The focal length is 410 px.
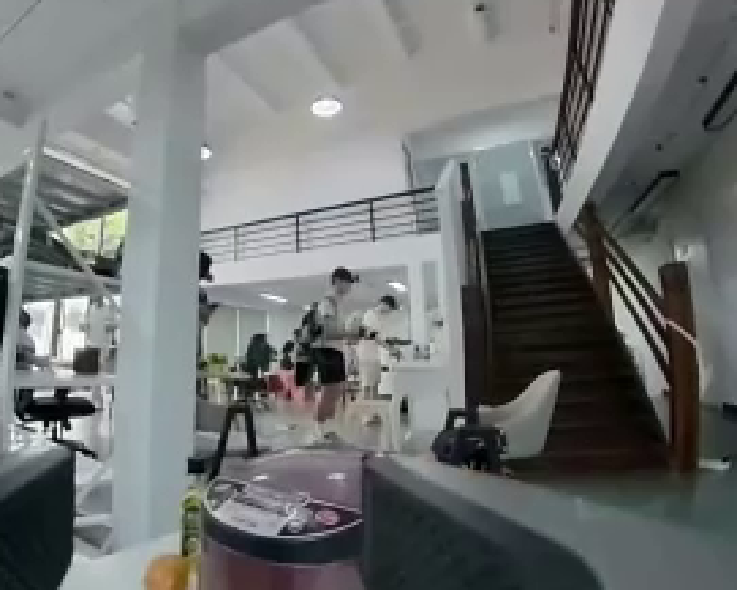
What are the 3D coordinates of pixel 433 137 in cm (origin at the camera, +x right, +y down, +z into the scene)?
(126.6, -276.7, 732.7)

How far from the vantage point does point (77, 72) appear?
5.840 ft

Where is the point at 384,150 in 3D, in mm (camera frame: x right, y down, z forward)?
(374, -2532, 7240)

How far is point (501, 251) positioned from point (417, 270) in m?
1.444

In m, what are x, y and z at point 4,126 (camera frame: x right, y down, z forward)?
(-2.476, -1.203, 1.941)

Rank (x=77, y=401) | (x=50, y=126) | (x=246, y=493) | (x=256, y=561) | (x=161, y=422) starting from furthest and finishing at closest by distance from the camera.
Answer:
(x=77, y=401)
(x=50, y=126)
(x=161, y=422)
(x=246, y=493)
(x=256, y=561)

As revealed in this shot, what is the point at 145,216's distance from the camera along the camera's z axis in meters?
1.398

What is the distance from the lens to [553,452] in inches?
119.91

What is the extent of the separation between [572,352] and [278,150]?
245.12 inches

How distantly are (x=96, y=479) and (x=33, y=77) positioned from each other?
246.6cm

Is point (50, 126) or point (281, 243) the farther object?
point (281, 243)

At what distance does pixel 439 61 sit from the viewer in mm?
6889

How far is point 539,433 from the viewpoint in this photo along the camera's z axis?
4.527 feet

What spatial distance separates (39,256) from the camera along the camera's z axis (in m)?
1.353

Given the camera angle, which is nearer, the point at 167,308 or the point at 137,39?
the point at 167,308

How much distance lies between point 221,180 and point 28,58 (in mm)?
6616

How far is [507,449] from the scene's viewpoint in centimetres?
130.3

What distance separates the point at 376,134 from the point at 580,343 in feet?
16.423

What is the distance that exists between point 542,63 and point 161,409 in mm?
7606

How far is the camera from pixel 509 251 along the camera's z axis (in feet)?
19.067

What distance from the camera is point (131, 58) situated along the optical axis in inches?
63.65

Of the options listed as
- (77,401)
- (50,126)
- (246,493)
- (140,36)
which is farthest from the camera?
(77,401)

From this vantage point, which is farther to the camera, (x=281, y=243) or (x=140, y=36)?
(x=281, y=243)
